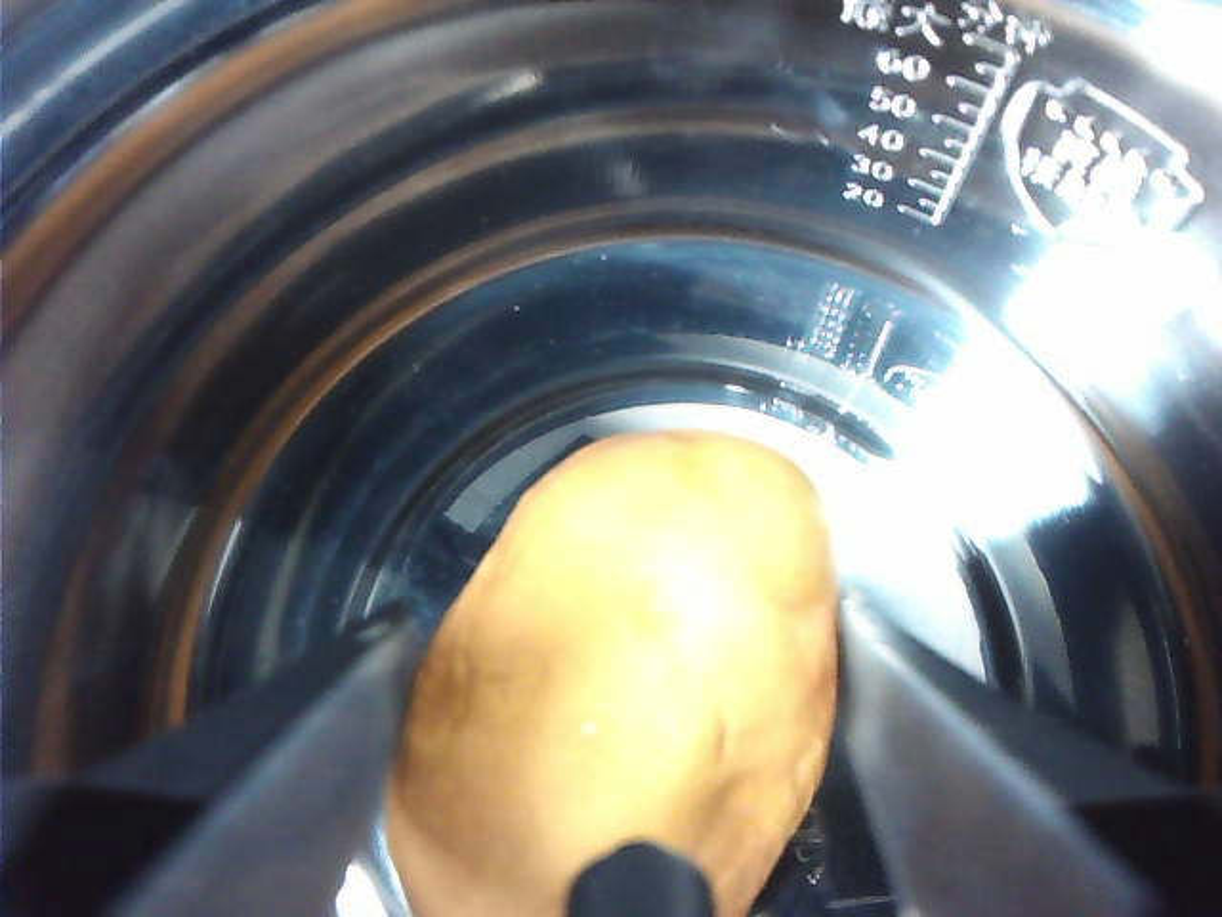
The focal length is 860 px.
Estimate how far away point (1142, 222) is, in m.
0.121
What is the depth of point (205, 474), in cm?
15.2
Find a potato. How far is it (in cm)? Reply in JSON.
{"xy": [625, 682], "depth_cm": 10.3}
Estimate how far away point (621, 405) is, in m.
0.193
